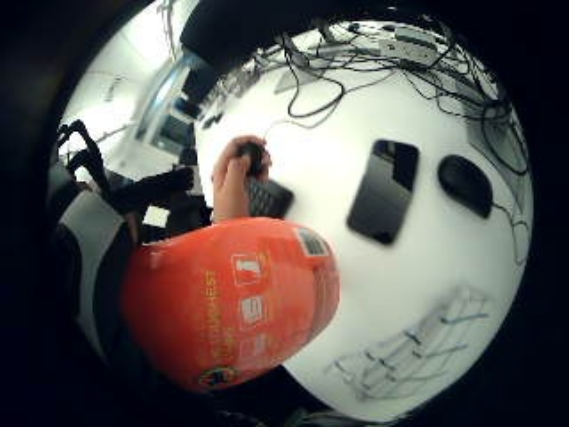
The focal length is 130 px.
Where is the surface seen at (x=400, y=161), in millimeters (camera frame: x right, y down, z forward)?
(169, -67, 157)

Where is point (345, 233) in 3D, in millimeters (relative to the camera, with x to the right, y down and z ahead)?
(86, 43, 190)

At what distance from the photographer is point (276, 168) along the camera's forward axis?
29.6cm

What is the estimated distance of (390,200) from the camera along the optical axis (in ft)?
0.522

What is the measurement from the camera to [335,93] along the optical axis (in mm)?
251

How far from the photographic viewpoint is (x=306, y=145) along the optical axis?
0.264m

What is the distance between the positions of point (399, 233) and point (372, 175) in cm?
9.3

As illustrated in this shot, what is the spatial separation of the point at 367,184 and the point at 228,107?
84.0 cm

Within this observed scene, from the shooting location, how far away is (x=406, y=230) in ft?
0.472

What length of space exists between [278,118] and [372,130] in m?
0.258

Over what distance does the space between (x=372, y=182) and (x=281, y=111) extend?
0.322 m

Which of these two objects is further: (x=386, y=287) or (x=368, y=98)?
(x=368, y=98)

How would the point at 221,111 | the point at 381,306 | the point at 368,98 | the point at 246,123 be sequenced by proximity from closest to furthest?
the point at 381,306, the point at 368,98, the point at 246,123, the point at 221,111

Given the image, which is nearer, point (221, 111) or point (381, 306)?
point (381, 306)

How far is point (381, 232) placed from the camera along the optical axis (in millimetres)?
159

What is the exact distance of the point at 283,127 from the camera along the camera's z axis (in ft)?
1.041

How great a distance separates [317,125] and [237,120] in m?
0.414

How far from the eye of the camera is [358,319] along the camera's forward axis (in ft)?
0.480

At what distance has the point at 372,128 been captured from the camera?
0.191 m

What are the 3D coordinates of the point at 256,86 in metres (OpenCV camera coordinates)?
(-0.157, -0.589, 0.507)

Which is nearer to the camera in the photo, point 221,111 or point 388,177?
point 388,177

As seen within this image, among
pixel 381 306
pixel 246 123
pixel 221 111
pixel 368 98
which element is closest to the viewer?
pixel 381 306

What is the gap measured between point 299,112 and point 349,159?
0.196m
